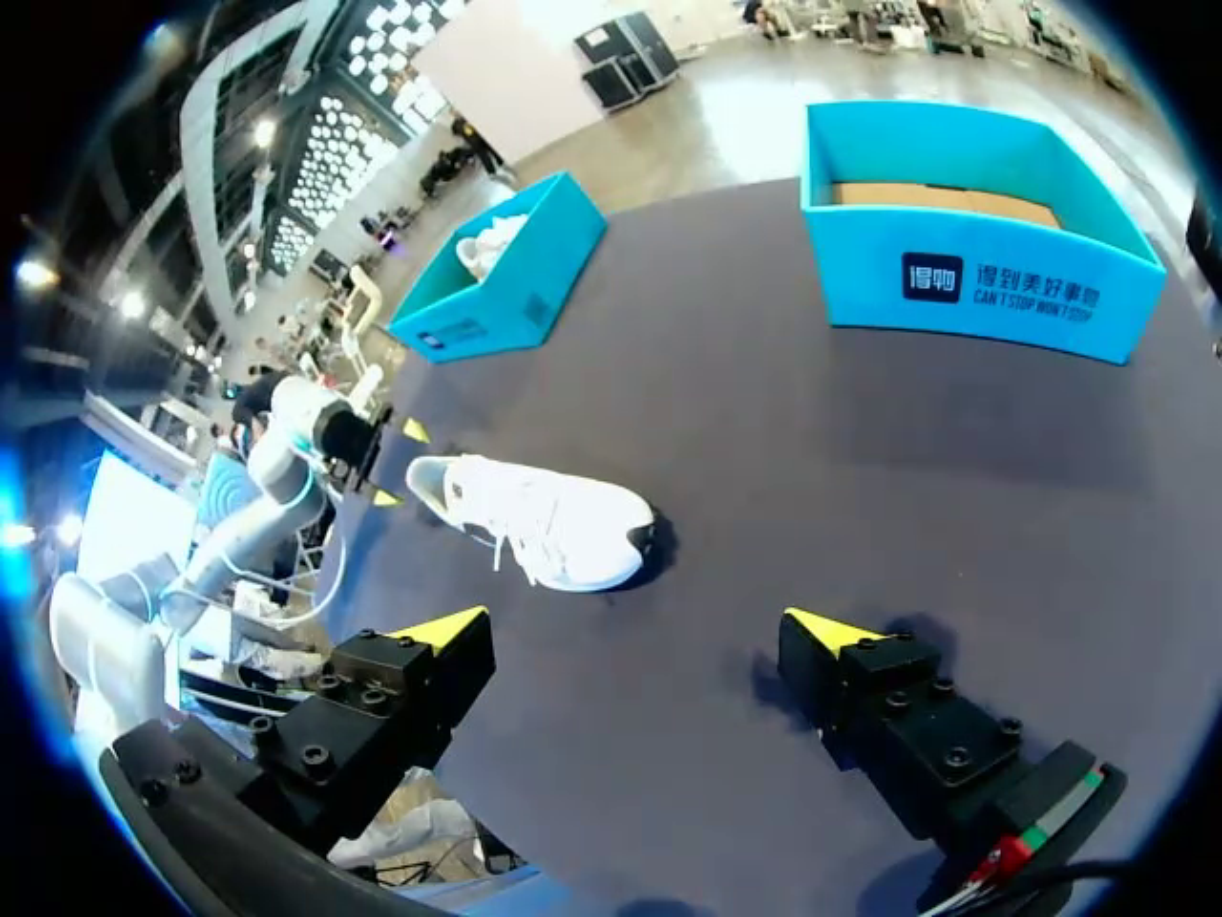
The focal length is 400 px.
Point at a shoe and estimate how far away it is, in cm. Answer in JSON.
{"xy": [579, 533], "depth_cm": 31.8}
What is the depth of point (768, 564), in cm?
30.4
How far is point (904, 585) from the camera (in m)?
0.243
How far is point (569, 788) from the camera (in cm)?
29.4
